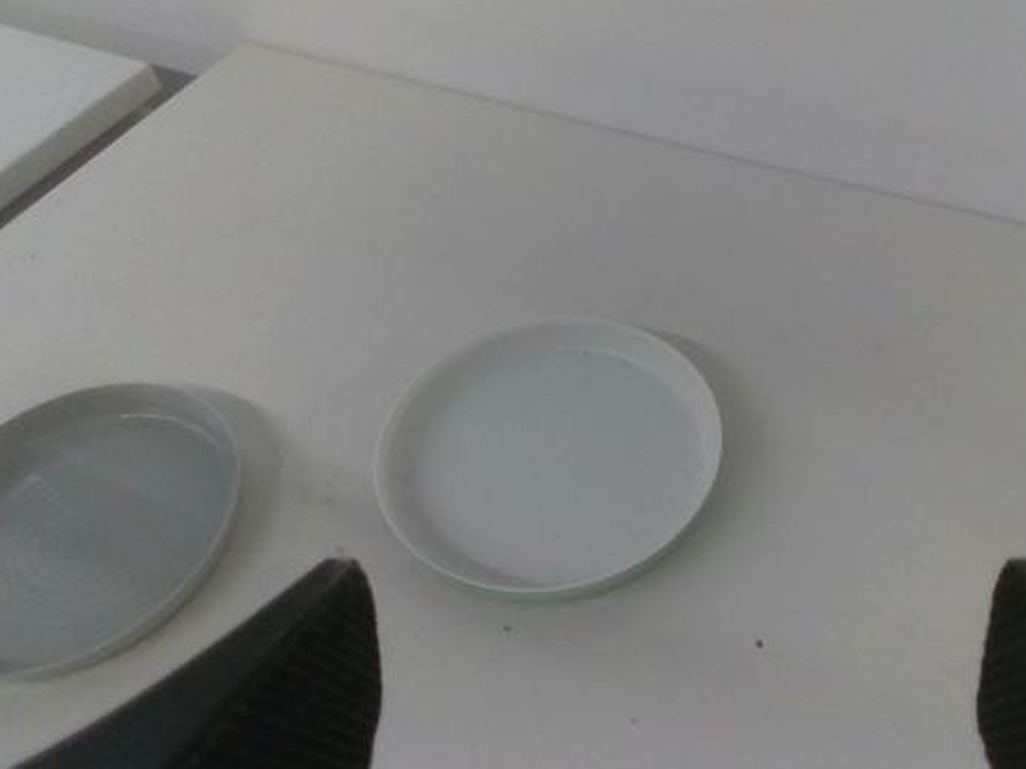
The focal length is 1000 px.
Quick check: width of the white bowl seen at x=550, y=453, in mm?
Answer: About 186 millimeters, judging by the image.
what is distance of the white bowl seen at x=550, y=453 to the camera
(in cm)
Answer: Around 55.7 centimeters.
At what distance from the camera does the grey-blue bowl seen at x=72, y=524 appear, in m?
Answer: 0.550 meters, roughly.
